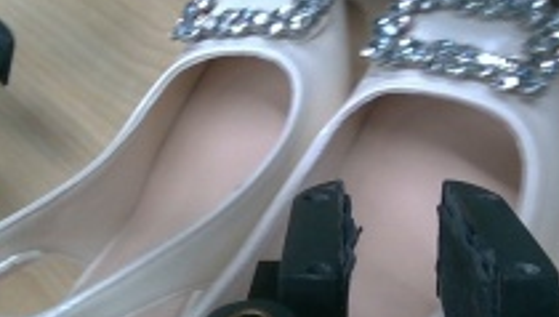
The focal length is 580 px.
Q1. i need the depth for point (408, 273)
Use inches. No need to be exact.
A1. ~7in.

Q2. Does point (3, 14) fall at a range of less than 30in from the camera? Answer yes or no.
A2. Yes.

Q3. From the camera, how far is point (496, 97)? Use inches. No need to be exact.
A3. ~6in.

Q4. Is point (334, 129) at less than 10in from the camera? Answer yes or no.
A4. Yes.

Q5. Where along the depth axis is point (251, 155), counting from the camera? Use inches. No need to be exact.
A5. ~9in.

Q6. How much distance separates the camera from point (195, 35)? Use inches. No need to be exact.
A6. ~8in.

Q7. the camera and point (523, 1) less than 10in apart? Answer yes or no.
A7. Yes.

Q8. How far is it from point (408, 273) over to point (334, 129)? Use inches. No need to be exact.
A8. ~2in.

